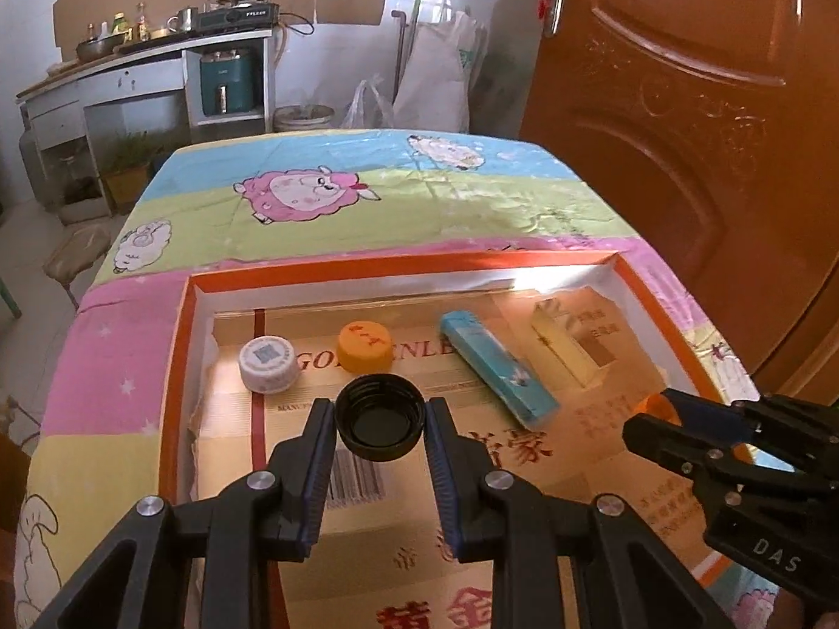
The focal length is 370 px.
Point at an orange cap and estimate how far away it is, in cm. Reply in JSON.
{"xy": [363, 346], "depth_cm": 18.8}
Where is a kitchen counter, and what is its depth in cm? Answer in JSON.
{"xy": [141, 65], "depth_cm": 95.7}
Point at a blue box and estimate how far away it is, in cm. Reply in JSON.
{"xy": [498, 367], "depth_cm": 18.2}
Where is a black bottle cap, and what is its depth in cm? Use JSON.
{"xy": [378, 418], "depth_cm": 12.0}
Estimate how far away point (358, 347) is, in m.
0.188
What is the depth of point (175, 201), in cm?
31.0
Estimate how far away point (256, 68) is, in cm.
121.8
